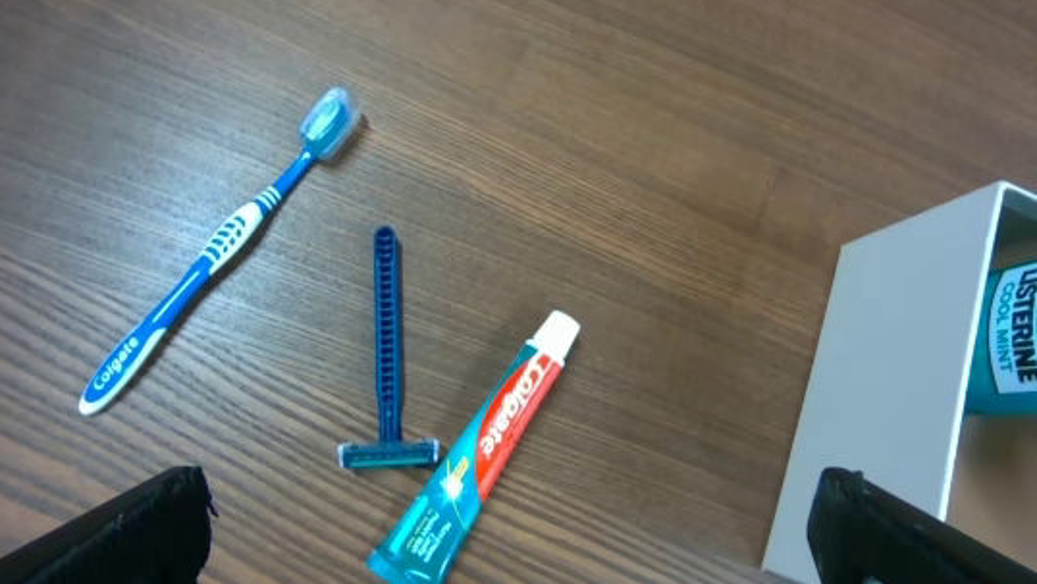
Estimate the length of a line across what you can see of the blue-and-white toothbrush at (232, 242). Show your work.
Real size ≈ 18.7 cm
Edges: (90, 415), (352, 96)
Apparent size = √((352 − 90)² + (415 − 96)²) = 413 px
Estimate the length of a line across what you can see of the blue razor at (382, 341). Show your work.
Real size ≈ 11.1 cm
Edges: (377, 232), (389, 465)
Apparent size = √((389 − 377)² + (465 − 232)²) = 233 px
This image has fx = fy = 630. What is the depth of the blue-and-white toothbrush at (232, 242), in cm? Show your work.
Distance from the camera = focal length × real size ÷ apparent size = 630 × 18.7 ÷ 413 = 28.5 cm
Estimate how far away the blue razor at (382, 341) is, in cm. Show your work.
Distance from the camera = focal length × real size ÷ apparent size = 630 × 11.1 ÷ 233 = 30.0 cm
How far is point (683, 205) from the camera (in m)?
0.350
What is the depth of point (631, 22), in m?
0.375
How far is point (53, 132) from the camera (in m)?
0.301
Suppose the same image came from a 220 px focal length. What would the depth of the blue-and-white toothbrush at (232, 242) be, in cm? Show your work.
Distance from the camera = focal length × real size ÷ apparent size = 220 × 18.7 ÷ 413 = 10.0 cm
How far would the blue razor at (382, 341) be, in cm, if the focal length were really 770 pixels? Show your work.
Distance from the camera = focal length × real size ÷ apparent size = 770 × 11.1 ÷ 233 = 36.7 cm
